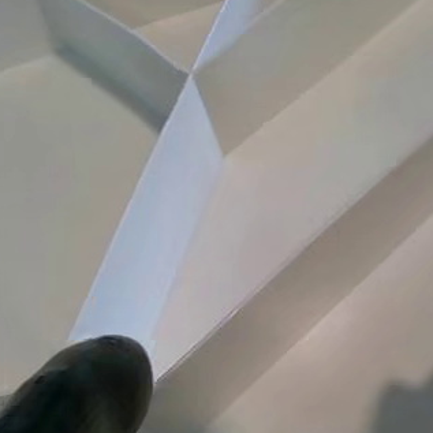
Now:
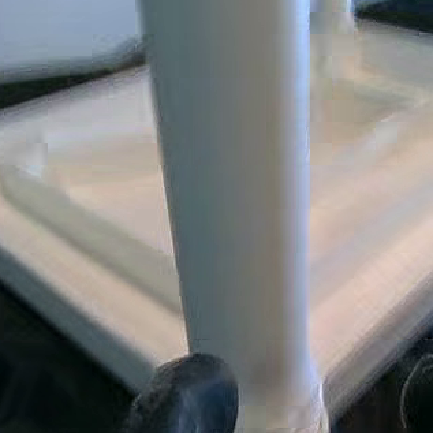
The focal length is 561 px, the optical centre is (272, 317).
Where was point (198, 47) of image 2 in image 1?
out of view
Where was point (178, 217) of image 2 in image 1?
moved
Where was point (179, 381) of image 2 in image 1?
on the gripper
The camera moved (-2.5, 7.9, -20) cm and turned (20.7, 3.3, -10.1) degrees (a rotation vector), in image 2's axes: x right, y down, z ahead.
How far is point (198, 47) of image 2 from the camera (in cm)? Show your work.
Match in image 1: out of view, so can't triangulate
Depth ≈ 10.8 cm
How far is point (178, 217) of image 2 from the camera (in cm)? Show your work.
Match in image 1: it moved, so can't triangulate
Depth ≈ 13.8 cm
